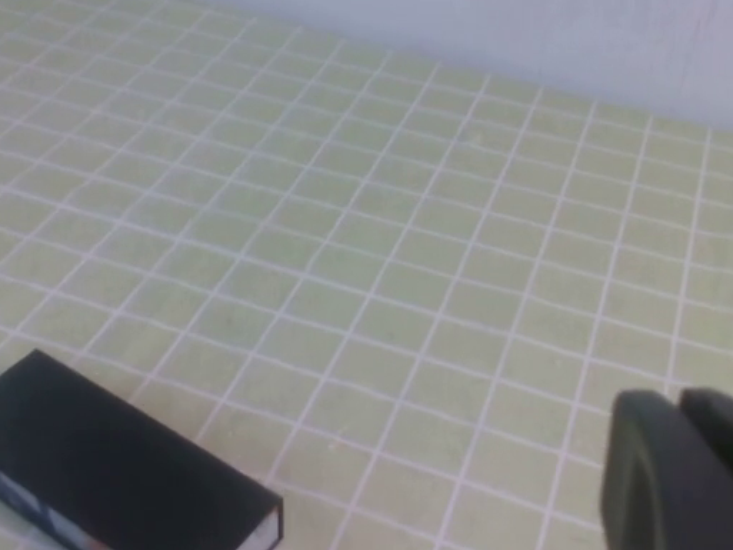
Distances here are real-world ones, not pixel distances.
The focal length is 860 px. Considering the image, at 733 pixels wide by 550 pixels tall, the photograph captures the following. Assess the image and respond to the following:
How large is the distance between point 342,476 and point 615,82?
461 mm

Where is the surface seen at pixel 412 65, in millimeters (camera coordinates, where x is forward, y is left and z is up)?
(834, -43, 200)

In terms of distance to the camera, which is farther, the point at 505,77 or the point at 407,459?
the point at 505,77

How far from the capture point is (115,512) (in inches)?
16.26

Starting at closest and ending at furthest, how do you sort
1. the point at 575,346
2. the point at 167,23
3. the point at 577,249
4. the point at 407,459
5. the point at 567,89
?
1. the point at 407,459
2. the point at 575,346
3. the point at 577,249
4. the point at 567,89
5. the point at 167,23

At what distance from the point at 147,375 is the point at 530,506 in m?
0.243

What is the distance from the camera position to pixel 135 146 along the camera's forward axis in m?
0.728

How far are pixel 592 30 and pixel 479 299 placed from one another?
292 mm

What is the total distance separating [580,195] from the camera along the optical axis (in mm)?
687

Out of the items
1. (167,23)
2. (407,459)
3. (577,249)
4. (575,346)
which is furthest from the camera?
(167,23)

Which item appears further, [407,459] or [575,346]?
[575,346]

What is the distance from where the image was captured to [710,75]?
0.732 meters

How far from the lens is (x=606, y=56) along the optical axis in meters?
0.755

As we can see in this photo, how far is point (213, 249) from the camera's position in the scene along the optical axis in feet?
2.070

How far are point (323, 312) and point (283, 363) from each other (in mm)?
53

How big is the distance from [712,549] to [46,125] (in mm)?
754

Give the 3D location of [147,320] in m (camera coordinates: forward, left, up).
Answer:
(0.574, 0.146, -0.030)

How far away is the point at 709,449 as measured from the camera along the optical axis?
97 millimetres

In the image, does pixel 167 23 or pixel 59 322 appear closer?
pixel 59 322

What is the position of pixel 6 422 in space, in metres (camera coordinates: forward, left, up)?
(0.454, 0.190, -0.078)

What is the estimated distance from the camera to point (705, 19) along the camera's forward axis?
705 mm

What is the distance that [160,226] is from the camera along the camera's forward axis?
0.649m

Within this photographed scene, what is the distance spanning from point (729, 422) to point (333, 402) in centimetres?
42.5
